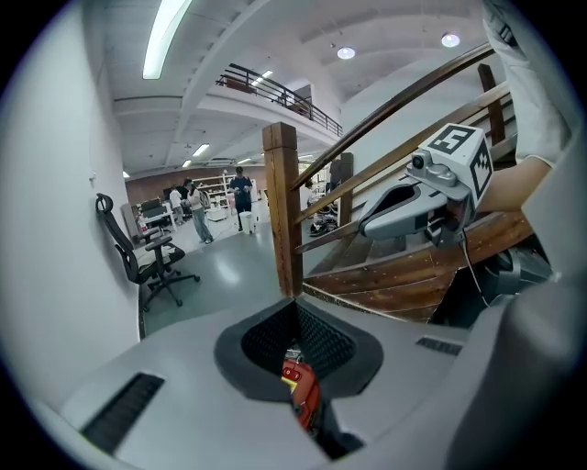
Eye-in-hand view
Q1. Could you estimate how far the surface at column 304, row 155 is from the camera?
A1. Roughly 5.11 metres.

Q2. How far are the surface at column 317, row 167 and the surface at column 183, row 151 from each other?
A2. Roughly 5.21 metres.

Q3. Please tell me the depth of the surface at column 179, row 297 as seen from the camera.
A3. Roughly 1.09 metres.

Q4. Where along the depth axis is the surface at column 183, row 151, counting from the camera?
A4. Roughly 3.46 metres.

